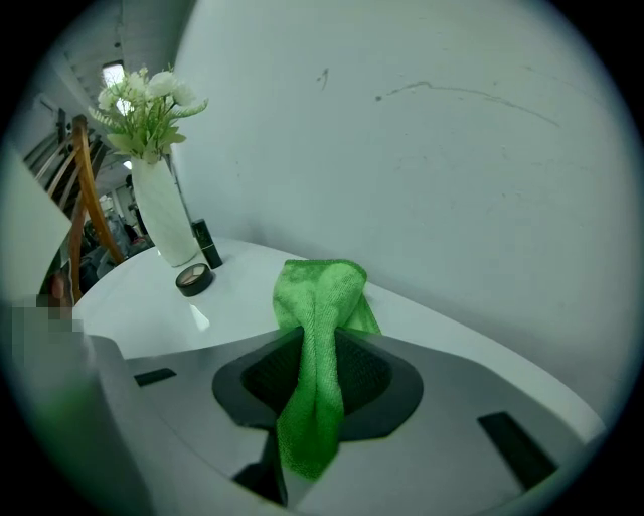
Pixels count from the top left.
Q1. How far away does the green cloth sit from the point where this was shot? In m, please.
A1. 0.105

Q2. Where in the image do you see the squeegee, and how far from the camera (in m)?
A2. Not in frame

